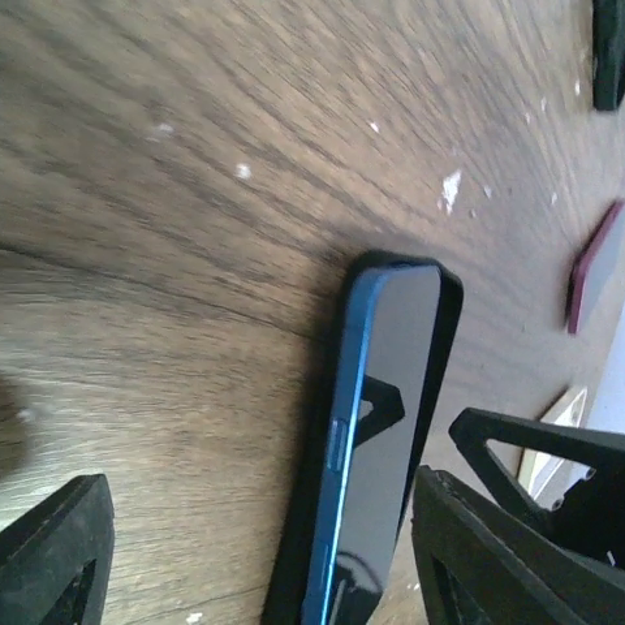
In the end effector's frame, the black phone case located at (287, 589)'s up/down displacement from the approach line is nine centimetres down.
Measured sideways from the fingers, the position of the black phone case is one centimetre right.
Projected onto the approach axis, the distance from the fingertips to the black phone case comes to five centimetres.
